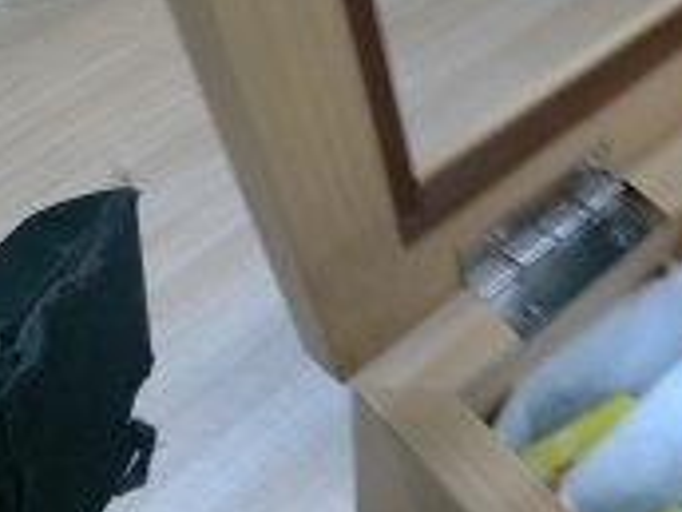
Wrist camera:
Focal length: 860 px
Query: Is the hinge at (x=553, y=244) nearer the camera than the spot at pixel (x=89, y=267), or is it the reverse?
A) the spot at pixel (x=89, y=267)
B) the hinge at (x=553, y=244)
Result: A)
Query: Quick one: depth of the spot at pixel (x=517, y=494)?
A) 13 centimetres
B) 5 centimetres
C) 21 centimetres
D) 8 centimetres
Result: A)
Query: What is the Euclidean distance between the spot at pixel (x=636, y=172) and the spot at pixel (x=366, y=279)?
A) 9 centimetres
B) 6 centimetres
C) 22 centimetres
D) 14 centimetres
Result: B)
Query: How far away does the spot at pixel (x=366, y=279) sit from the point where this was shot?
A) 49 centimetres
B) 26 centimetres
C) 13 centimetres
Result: C)
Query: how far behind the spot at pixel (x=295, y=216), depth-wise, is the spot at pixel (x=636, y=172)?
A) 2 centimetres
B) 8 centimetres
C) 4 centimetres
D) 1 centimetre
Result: C)
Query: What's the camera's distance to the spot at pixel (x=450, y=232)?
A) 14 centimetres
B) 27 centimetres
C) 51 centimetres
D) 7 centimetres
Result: A)
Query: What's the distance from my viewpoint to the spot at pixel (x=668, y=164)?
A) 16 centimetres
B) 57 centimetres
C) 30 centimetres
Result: A)
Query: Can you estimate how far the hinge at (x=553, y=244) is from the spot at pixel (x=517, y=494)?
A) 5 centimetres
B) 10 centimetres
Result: A)
